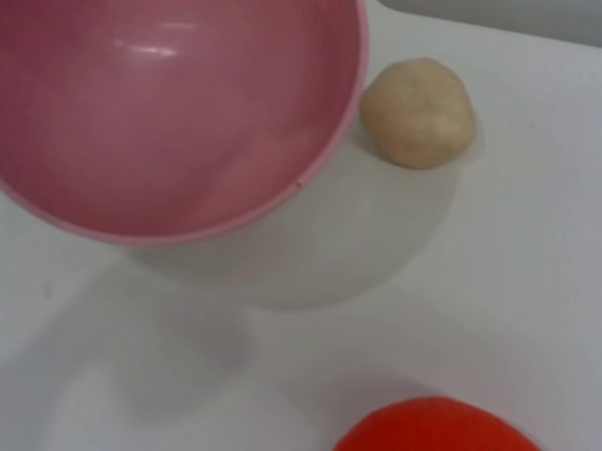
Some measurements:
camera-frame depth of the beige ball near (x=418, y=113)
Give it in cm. About 28.3cm from the camera.
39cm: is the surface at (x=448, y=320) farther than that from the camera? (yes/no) no
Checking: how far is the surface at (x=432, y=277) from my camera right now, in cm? Maybe 28.1cm.
